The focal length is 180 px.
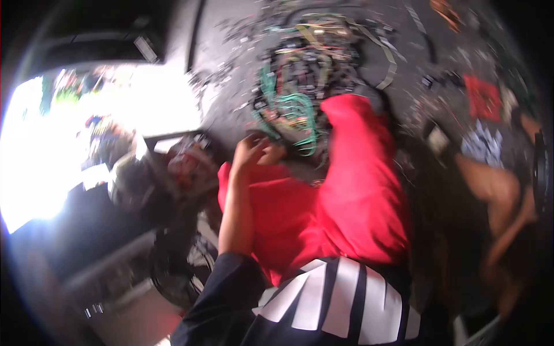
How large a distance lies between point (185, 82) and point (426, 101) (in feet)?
6.912

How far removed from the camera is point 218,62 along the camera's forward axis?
1.318m

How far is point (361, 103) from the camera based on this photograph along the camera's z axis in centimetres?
32.2

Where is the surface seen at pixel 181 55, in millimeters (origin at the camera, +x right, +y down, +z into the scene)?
(-1051, -1329, 1461)

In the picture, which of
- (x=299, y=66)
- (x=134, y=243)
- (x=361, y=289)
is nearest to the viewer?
(x=361, y=289)

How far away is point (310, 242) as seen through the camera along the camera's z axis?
0.369m

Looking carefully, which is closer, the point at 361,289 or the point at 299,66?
the point at 361,289

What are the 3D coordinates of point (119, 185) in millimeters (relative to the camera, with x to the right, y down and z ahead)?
(-701, 51, 571)

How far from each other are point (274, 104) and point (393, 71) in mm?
591

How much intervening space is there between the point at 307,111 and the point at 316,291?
2.303 feet

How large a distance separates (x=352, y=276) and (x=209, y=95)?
1787 mm

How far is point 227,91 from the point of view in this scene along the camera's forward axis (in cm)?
94.9

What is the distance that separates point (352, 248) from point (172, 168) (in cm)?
80.9

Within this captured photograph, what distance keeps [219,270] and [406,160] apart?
2.547 ft

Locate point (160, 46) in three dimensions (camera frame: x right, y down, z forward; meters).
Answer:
(-1.649, -1.814, 1.651)

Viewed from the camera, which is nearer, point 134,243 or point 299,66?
point 299,66

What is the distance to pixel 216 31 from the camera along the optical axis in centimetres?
119.8

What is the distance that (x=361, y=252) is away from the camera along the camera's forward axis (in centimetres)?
27.8

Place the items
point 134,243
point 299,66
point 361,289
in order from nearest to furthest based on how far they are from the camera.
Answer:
point 361,289, point 299,66, point 134,243

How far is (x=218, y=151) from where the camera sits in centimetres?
109.8

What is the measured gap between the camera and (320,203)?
422mm

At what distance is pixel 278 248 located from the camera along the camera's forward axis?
0.409m
